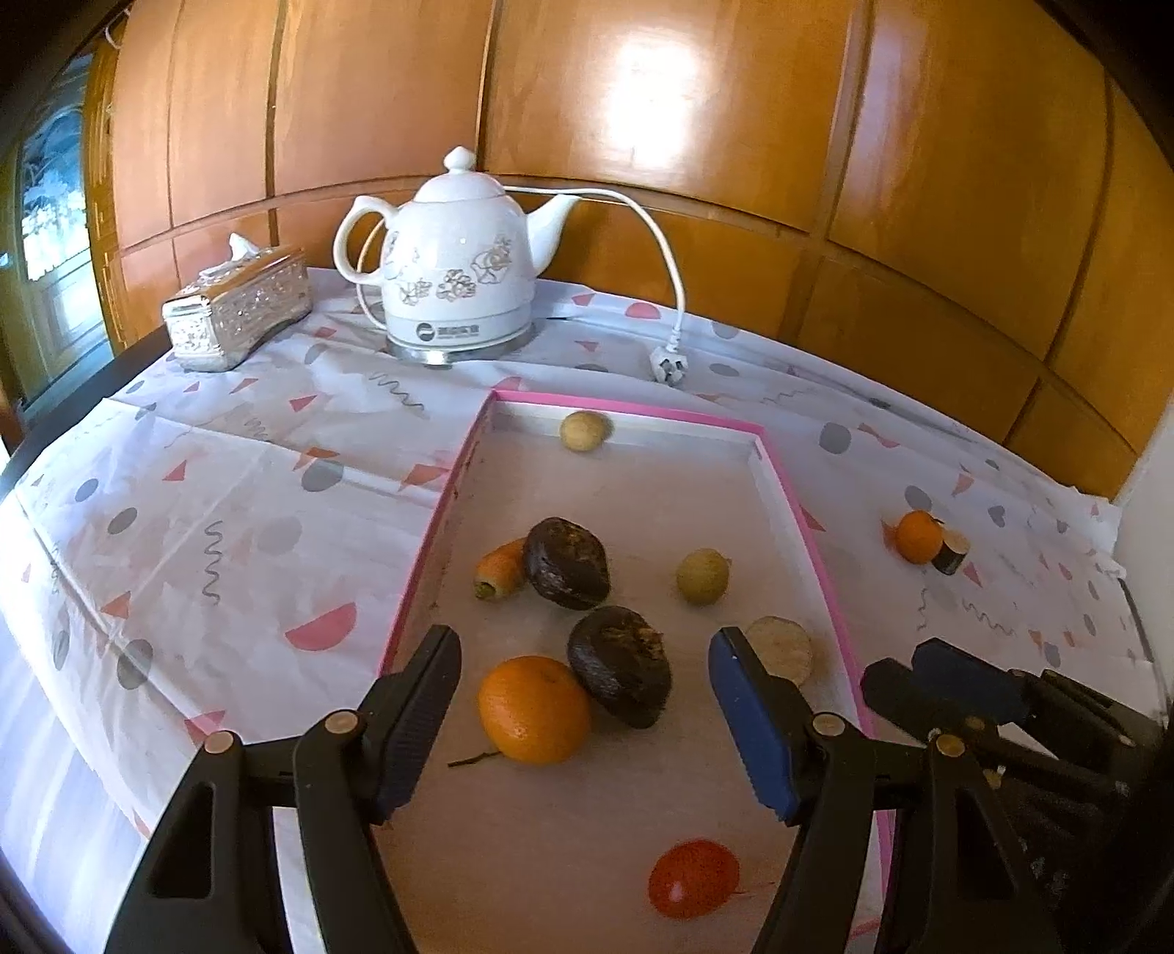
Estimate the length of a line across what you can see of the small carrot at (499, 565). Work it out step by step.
Physical size ≈ 2.3 cm
Endpoints: (499, 547), (499, 599)
Size in pixels = 599 − 547 = 52 px
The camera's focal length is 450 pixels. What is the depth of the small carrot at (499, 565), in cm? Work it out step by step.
Depth = focal length × physical size ÷ size in pixels = 450 × 2.3 ÷ 52 = 19.9 cm
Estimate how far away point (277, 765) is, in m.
0.061
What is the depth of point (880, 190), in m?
0.305
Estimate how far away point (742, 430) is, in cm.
29.0
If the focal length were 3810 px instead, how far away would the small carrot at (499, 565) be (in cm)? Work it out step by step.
Depth = focal length × physical size ÷ size in pixels = 3810 × 2.3 ÷ 52 = 168.5 cm
